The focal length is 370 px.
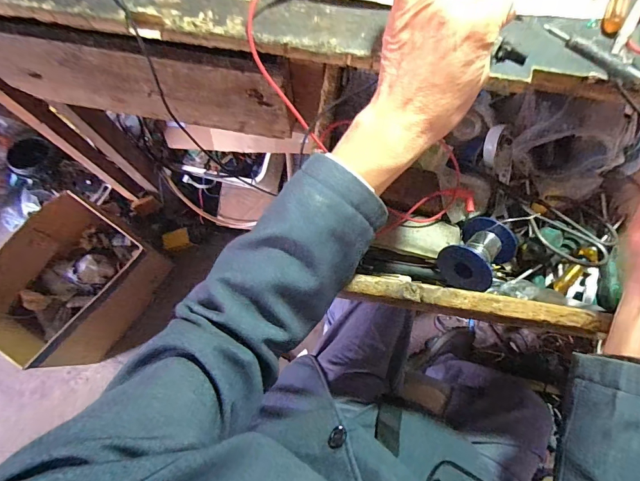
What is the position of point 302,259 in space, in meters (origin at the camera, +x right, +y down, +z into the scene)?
(-0.014, 0.016, 0.307)

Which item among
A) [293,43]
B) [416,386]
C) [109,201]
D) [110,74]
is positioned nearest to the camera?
[293,43]

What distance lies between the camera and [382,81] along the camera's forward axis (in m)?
0.303

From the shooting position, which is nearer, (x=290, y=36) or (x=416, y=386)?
(x=290, y=36)

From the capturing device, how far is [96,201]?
1082 millimetres

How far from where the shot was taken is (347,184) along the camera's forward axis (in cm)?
29.4

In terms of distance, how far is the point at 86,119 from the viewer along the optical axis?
0.727m

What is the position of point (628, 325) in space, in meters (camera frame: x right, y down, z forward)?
(0.260, 0.072, 0.310)

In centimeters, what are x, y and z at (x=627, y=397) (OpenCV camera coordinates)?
(24.6, 12.6, 29.3)

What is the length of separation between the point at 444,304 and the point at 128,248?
3.146 ft

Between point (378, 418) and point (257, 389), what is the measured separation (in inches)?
9.64

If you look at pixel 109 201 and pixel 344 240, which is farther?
pixel 109 201

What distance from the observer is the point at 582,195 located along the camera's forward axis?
17.93 inches

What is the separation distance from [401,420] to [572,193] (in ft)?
1.183

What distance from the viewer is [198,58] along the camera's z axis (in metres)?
0.421

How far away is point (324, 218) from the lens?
30.0cm

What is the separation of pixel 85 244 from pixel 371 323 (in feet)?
2.791

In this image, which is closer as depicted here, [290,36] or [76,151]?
[290,36]

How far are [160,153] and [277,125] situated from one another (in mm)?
546

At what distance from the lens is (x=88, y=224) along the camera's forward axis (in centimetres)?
99.5

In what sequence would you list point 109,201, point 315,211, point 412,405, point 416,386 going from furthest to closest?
point 109,201
point 416,386
point 412,405
point 315,211

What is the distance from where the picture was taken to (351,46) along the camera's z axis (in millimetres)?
331

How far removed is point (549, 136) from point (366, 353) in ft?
1.243
